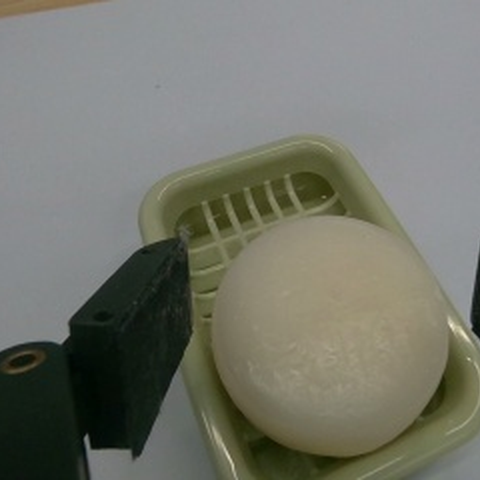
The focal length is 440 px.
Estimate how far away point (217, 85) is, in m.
0.23
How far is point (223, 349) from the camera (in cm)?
11.4
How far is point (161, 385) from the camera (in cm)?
8.0
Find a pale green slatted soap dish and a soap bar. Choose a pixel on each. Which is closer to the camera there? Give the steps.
Pale green slatted soap dish: at (295, 179), depth ≈ 17.8 cm
Soap bar: at (331, 335), depth ≈ 11.1 cm
Compare the depths: 11.1 < 17.8
Answer: soap bar
